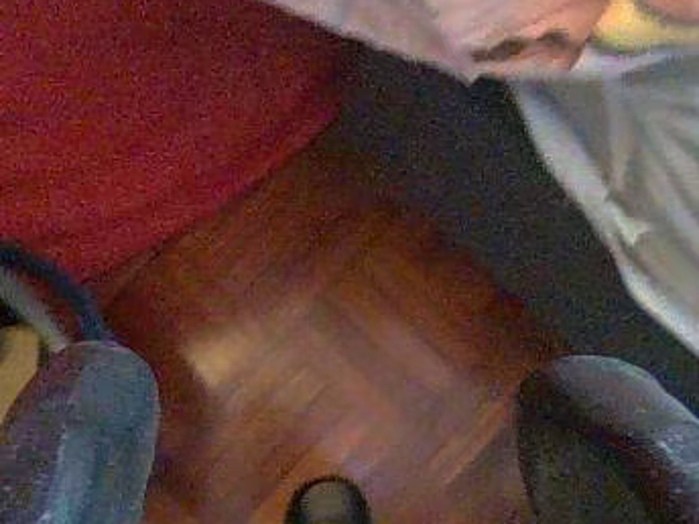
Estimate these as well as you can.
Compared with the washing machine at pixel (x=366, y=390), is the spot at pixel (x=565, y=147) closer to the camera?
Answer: I'd need a view that shows the washing machine, and this one doesn't.
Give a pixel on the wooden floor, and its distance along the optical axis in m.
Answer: (x=297, y=348), 0.653 meters
